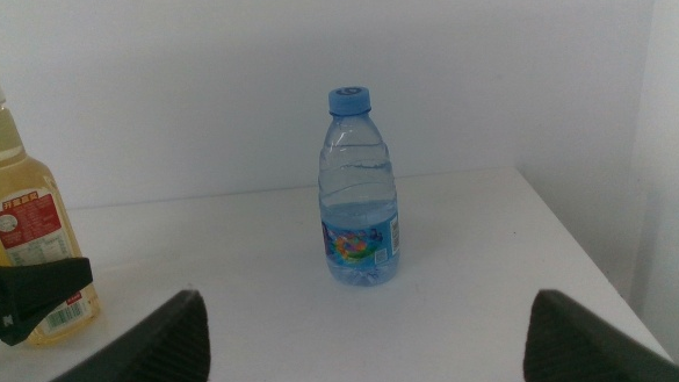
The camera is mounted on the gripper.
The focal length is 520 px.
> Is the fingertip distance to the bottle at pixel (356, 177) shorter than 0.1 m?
nope
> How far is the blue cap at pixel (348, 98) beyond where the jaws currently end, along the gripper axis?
29.2 cm
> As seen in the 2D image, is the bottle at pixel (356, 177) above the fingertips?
yep
